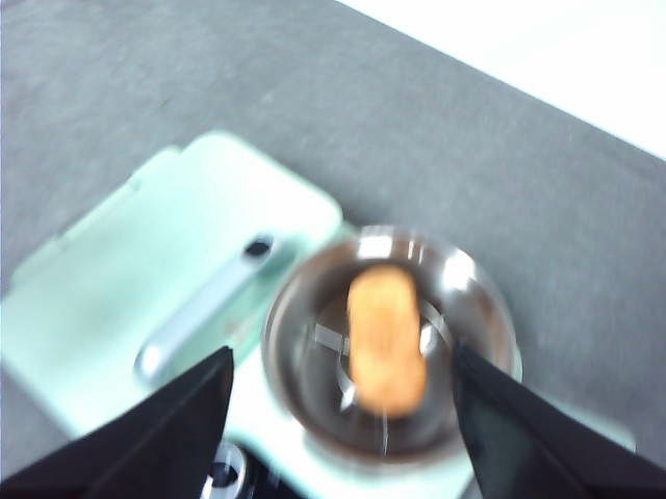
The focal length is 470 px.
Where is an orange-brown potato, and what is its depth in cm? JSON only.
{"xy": [387, 364], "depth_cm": 28.3}
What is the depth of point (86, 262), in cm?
36.5
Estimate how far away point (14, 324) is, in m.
0.341
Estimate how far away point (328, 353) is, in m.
0.339
